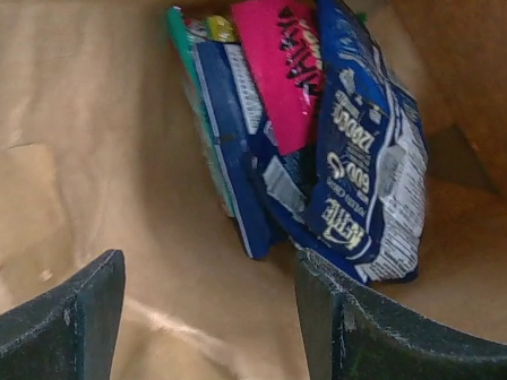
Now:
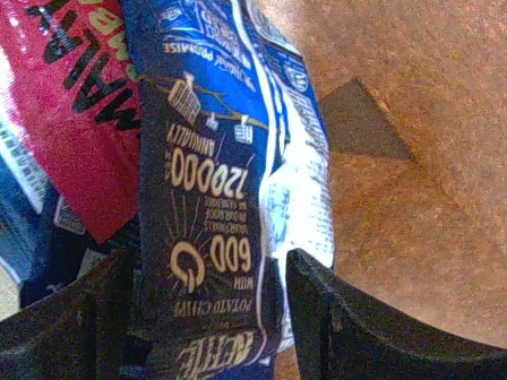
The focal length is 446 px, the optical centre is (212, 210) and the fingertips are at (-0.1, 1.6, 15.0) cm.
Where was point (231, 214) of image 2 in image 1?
[361, 157]
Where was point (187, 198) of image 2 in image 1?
[339, 134]
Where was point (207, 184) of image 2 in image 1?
[350, 134]
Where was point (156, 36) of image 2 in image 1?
[336, 49]
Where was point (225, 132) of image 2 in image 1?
[365, 110]
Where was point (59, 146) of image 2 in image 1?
[274, 95]
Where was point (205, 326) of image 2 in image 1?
[340, 201]
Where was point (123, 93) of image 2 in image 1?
[313, 74]
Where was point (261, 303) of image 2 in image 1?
[370, 220]
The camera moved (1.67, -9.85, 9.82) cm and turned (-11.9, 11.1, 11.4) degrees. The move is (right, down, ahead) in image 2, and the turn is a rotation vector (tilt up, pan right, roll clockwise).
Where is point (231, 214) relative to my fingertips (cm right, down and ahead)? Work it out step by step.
In image 1: (361, 157)
Lens distortion: small
Without the rotation = (361, 157) rotated by (11.9, -11.1, -11.4) degrees = (253, 43)
Parallax in y = 43 − 214 = -171 px
Pixels from centre = 43 − 210 = -167 px
Depth = (focal length × move down − pixels from centre × move ahead) / parallax = (446 × (-9.85) − (-167) × 9.82) / (-171) = (-4393.1 − (-1639.94)) / (-171) = -2753.16 / (-171) = 16.1 cm
Right of the camera = (x − centre x) × depth / focal length = (231 − 212) × 16.1 / 446 = 0.7 cm
Down from the camera = (y − centre y) × depth / focal length = (214 − 210) × 16.1 / 446 = 0.1 cm
From the fingertips = (right, down, depth) − fingertips = (0.7, 0.1, 16.1) − (-0.1, 1.6, 15.0) = (0.8, -1.5, 1.1) cm
Would closing now pinch that exact spot? no
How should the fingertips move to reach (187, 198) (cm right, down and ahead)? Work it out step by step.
In image 1: (339, 134)
Lens distortion: small
Without the rotation = (339, 134) rotated by (11.9, -11.1, -11.4) degrees = (227, 22)
Parallax in y = 22 − 198 = -176 px
Pixels from centre = 22 − 210 = -188 px
Depth = (focal length × move down − pixels from centre × move ahead) / parallax = (446 × (-9.85) − (-188) × 9.82) / (-176) = (-4393.1 − (-1846.16)) / (-176) = -2546.94 / (-176) = 14.5 cm
Right of the camera = (x − centre x) × depth / focal length = (187 − 212) × 14.5 / 446 = -0.8 cm
Down from the camera = (y − centre y) × depth / focal length = (198 − 210) × 14.5 / 446 = -0.4 cm
From the fingertips = (right, down, depth) − fingertips = (-0.8, -0.4, 14.5) − (-0.1, 1.6, 15.0) = (-0.7, -2.0, -0.5) cm
Would closing now pinch that exact spot? maybe
